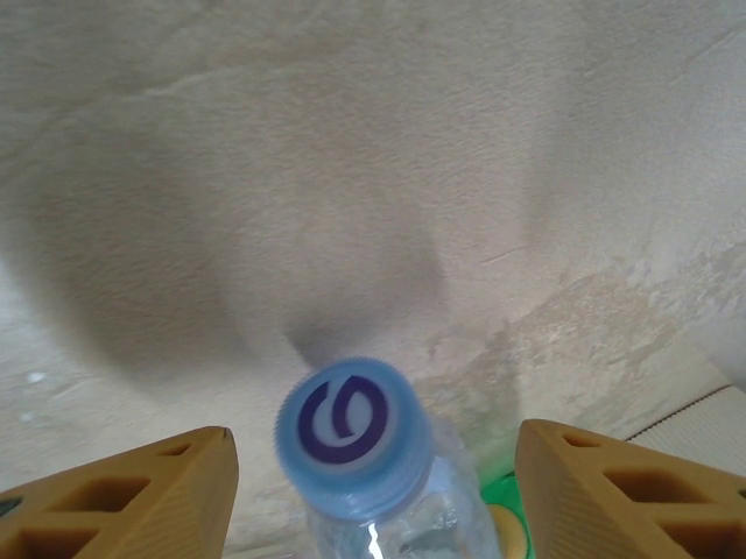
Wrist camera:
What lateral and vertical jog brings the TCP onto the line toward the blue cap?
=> 4 mm left and 4 mm up, then it's aligned.
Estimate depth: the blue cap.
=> 90 mm, roughly.
